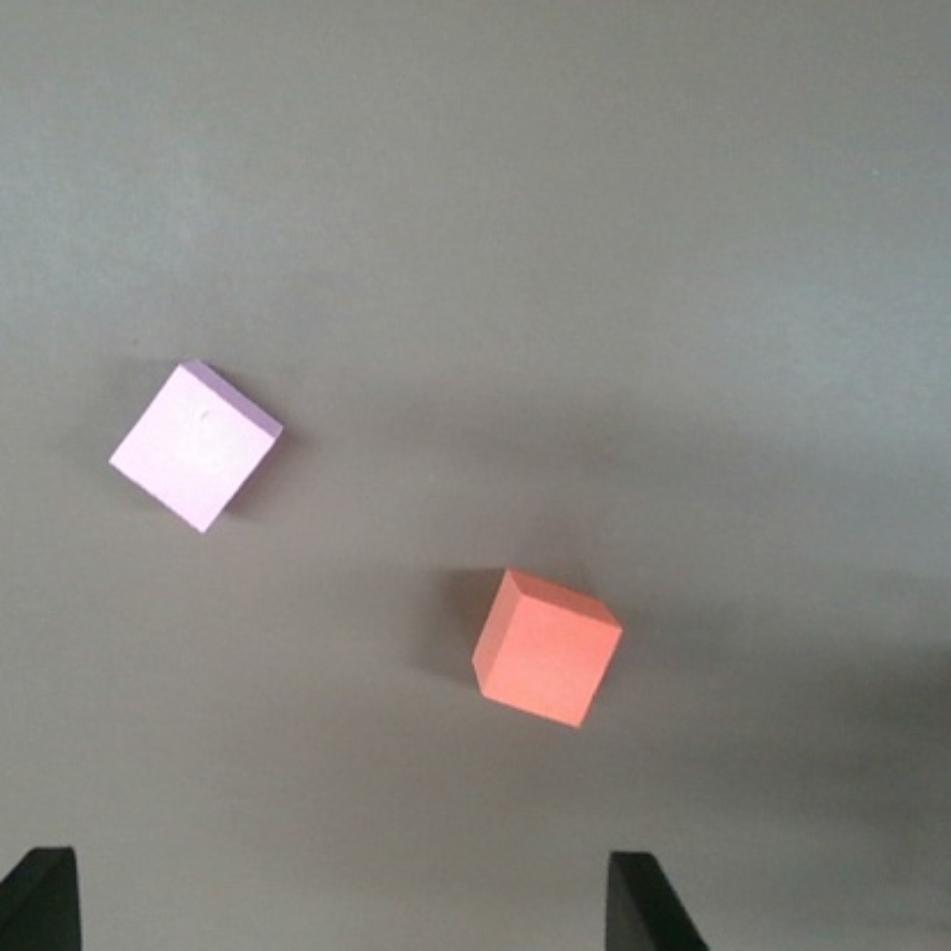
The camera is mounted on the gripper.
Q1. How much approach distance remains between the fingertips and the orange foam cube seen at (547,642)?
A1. About 0.325 m.

